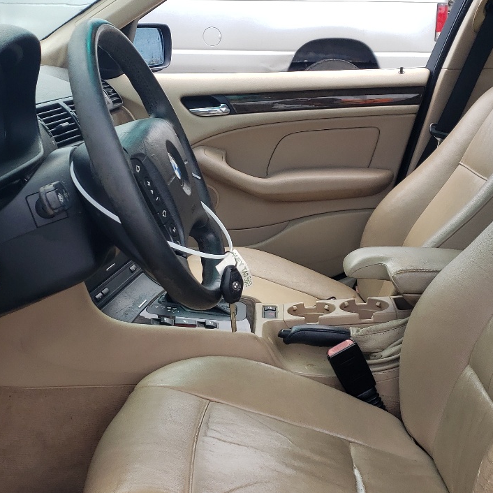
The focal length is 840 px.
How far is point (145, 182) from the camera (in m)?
1.009
